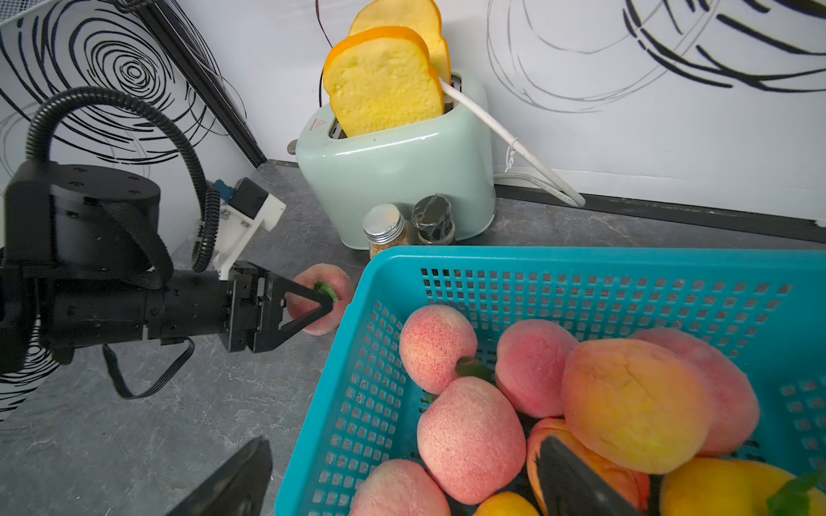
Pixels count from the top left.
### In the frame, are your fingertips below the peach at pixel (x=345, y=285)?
yes

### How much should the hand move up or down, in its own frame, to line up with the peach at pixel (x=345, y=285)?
down by 9.0 centimeters

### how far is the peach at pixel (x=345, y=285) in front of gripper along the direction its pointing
22.2 centimeters

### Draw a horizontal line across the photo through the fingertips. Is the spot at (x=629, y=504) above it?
no

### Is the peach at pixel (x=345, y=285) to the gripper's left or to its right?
left

